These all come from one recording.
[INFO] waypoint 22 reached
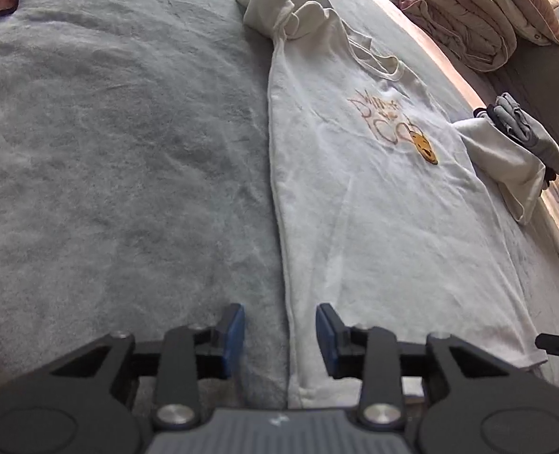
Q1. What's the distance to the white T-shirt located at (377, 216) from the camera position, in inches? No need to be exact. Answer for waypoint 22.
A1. 11 inches

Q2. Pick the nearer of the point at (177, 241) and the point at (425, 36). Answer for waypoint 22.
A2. The point at (177, 241)

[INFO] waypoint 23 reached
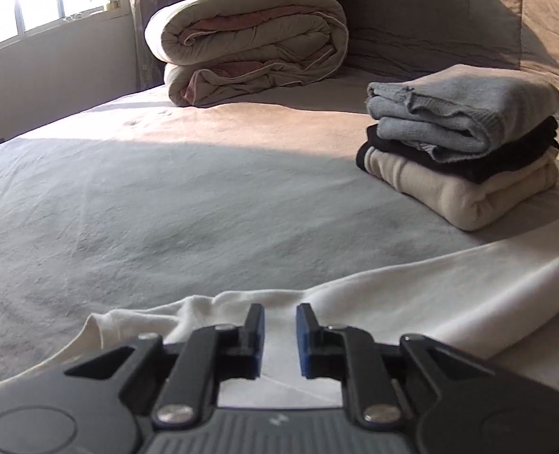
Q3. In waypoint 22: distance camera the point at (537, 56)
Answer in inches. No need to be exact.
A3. 39 inches

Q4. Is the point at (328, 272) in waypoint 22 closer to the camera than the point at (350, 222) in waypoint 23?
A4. Yes

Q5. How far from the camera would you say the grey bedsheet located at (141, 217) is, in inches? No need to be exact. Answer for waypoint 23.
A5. 14 inches

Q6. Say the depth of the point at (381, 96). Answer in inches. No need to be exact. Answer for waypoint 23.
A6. 13 inches

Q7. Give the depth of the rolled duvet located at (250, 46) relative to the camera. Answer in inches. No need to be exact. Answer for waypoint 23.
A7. 31 inches

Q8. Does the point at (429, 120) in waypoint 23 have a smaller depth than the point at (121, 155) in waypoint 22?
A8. No

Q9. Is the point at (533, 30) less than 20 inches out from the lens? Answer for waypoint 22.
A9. No

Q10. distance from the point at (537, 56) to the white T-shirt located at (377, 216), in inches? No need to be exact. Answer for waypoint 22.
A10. 54 inches

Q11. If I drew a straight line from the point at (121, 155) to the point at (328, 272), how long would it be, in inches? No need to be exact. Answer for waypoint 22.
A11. 6 inches

